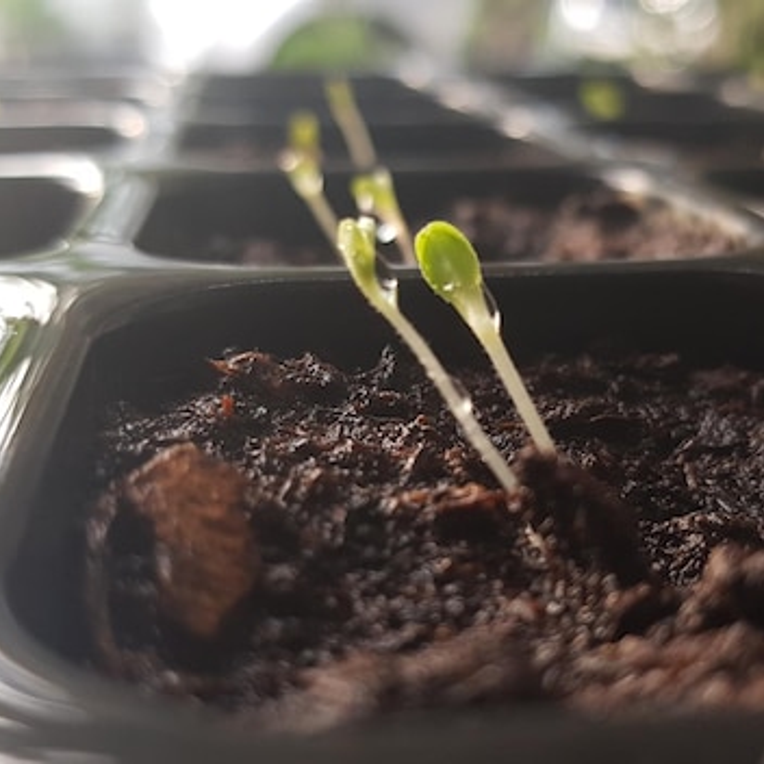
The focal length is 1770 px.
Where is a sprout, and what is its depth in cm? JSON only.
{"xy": [430, 363], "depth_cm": 9.8}
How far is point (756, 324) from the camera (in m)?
0.116
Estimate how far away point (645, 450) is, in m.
0.106
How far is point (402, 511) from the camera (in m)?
0.094
